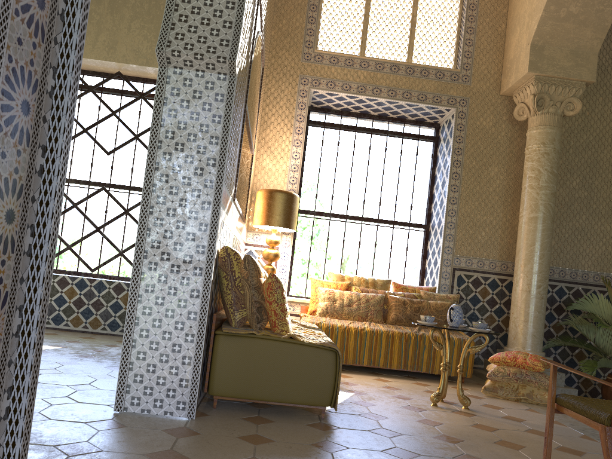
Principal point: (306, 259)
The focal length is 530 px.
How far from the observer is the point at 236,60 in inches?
183

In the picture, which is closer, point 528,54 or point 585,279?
point 528,54

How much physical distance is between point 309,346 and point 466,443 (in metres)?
1.70

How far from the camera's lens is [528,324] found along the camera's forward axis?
9.07 meters

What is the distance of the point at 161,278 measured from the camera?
4.69 m

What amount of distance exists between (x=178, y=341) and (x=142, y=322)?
0.36 m

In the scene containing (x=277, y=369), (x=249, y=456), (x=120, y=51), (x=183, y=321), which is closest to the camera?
(x=249, y=456)

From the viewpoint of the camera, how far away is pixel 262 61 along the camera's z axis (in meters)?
8.56

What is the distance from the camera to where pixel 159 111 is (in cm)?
473

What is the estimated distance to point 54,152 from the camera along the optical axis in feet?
4.16

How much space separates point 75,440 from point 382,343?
5507 millimetres

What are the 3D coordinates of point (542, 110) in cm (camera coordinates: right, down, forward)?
(416, -261, 932)

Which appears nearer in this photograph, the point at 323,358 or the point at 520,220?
the point at 323,358

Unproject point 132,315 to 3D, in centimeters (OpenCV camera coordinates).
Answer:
(-152, 50, 463)

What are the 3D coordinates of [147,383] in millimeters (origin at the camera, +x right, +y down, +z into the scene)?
(-1391, 1090, 4640)

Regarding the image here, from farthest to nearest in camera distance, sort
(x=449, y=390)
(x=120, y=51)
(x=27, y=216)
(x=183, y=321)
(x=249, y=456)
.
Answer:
(x=120, y=51)
(x=449, y=390)
(x=183, y=321)
(x=249, y=456)
(x=27, y=216)

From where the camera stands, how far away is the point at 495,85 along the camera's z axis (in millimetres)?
10176

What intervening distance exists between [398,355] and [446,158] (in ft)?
13.8

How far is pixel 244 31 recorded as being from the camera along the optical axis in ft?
17.2

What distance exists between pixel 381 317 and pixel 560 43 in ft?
18.4

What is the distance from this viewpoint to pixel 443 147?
419 inches

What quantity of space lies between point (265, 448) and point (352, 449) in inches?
28.8

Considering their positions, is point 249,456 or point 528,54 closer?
point 249,456
